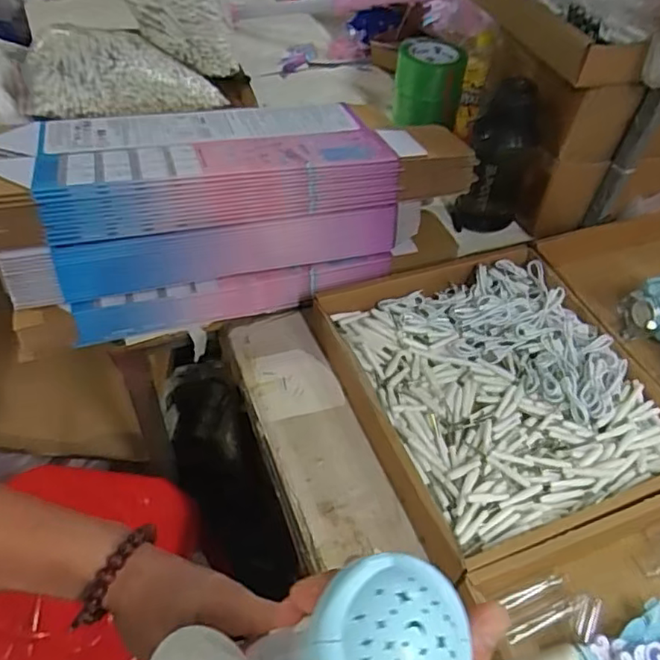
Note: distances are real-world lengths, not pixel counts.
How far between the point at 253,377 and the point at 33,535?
0.40 metres

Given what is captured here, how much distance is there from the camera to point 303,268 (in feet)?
2.57

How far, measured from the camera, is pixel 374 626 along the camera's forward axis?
189 millimetres

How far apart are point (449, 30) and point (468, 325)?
64.9 centimetres

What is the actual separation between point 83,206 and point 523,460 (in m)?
0.56

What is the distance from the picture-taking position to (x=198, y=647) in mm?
279

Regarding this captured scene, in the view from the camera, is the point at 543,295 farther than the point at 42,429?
No

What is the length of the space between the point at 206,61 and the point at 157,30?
0.10 meters

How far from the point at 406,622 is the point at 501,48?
96.4 centimetres

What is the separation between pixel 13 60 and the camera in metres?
1.15

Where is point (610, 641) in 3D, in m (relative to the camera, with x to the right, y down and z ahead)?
(0.246, 0.274, 0.521)

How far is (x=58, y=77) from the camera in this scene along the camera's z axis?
99.0cm

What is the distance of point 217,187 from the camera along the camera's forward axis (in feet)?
2.23

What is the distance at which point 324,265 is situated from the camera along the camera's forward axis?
0.79 meters

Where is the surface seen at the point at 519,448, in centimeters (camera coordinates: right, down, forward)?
(22.0, 13.7, 68.6)

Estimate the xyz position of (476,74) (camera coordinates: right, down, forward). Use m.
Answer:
(0.252, -0.441, 1.008)

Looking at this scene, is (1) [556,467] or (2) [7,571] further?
(1) [556,467]

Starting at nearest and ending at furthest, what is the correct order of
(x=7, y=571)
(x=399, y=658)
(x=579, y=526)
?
(x=399, y=658) → (x=7, y=571) → (x=579, y=526)

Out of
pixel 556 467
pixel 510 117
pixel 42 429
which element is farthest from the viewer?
pixel 42 429

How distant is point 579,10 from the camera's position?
724 mm

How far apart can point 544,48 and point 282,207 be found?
44.9 centimetres

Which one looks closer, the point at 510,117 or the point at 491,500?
the point at 491,500

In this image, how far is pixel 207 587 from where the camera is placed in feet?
1.18
